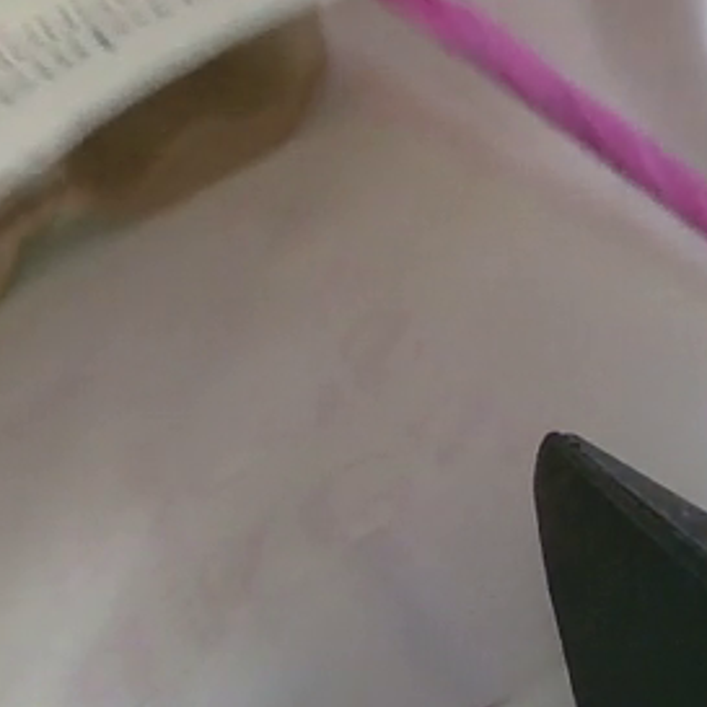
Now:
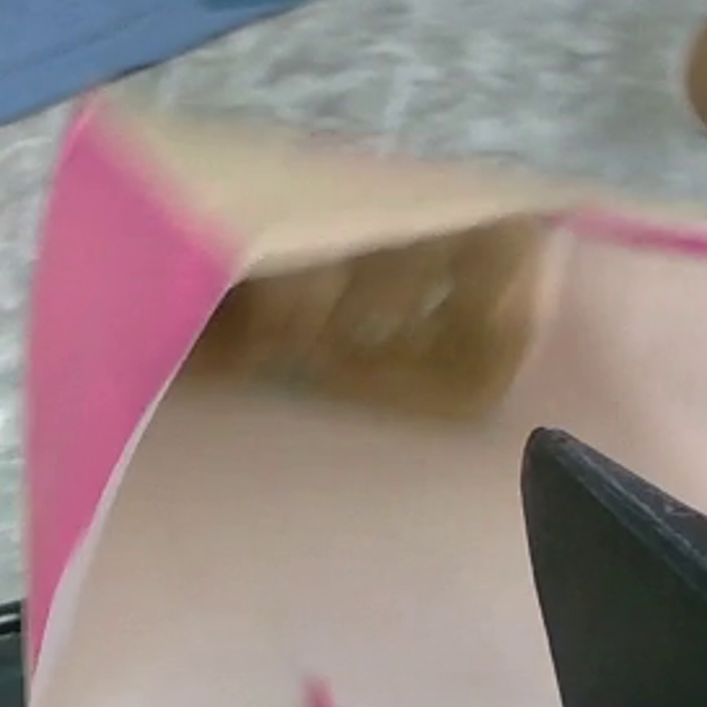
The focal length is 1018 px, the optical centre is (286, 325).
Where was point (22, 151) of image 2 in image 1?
out of view
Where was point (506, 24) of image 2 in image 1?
out of view
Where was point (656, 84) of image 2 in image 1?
out of view
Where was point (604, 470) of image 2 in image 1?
on the gripper
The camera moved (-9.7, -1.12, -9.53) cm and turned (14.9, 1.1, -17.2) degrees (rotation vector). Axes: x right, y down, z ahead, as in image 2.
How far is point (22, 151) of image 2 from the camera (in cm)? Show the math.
Match in image 1: out of view, so can't triangulate
Estimated depth ≈ 43.1 cm
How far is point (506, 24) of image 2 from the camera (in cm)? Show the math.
Match in image 1: out of view, so can't triangulate
Estimated depth ≈ 48.0 cm
